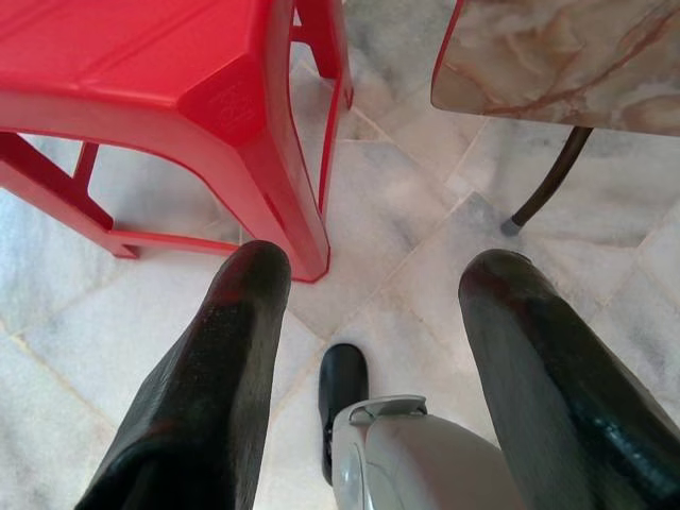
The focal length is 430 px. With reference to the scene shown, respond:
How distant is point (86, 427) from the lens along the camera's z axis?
626 millimetres

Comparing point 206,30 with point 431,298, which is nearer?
point 206,30

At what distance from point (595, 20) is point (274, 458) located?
62.7cm

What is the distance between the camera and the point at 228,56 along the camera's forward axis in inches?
9.18

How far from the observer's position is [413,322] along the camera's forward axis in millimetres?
658

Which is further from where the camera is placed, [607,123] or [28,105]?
[607,123]

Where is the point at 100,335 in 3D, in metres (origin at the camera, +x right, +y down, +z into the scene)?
(-0.367, 0.126, 0.649)

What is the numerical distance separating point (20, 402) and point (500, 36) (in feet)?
2.542

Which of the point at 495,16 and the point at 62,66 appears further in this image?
the point at 495,16

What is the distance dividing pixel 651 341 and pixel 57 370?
0.907 m

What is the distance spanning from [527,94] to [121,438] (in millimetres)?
445

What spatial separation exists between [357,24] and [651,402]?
2.657 feet

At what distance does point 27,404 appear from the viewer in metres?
0.631

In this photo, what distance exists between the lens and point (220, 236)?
67.7 centimetres

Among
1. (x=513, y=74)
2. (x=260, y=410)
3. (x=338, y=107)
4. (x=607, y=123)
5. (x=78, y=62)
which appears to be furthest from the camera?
(x=338, y=107)

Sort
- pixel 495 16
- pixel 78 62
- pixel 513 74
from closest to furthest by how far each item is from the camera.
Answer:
pixel 78 62, pixel 495 16, pixel 513 74

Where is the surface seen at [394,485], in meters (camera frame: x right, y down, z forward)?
(0.026, 0.118, 0.217)

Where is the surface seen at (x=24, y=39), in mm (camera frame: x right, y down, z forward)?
(-177, -118, 239)

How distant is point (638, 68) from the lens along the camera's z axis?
36.0cm

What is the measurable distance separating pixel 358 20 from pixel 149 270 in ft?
1.809

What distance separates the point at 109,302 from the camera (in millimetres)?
658

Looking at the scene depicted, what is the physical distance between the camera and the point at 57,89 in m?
0.235

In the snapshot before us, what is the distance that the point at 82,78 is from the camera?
23.4 cm
